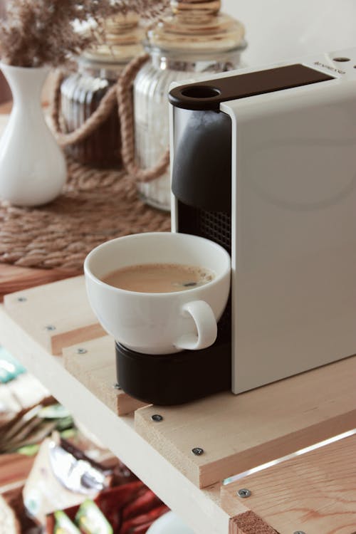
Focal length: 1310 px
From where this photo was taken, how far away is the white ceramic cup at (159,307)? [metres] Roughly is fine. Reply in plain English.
I'd estimate 1.0 metres.

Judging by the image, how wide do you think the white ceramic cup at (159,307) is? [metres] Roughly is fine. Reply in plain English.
Somewhere near 0.1 metres.

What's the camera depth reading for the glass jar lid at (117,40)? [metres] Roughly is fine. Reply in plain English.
The glass jar lid at (117,40) sits about 1.4 metres away.

